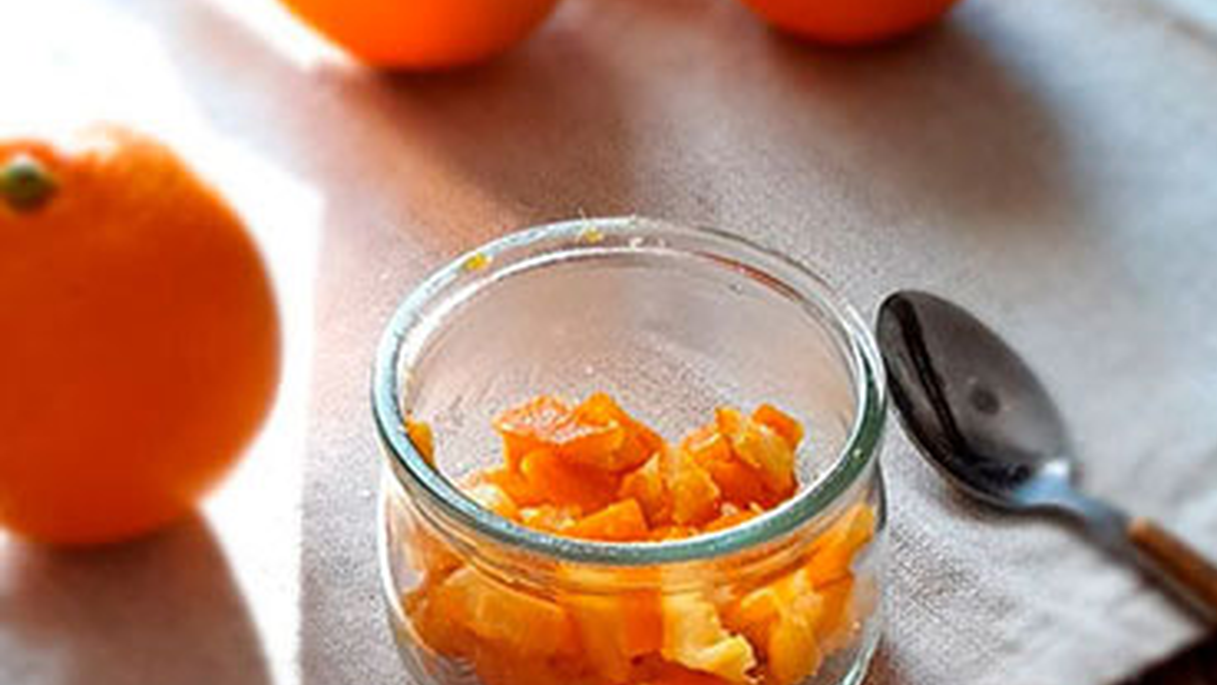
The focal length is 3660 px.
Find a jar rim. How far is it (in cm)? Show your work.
Pixel: (593, 249)
Opposite edges: (375, 375), (884, 395)
Size in the image = √((884 - 375)² + (395 - 375)²) = 509 px
Actual size ≈ 6.8 cm
Depth = focal length × actual size / size in the image = 3660 × 6.8 / 509 = 48.9 cm
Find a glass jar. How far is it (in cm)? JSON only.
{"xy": [633, 603], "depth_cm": 48.4}
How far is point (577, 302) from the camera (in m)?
0.501
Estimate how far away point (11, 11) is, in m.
0.896
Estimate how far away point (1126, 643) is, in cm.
84.4
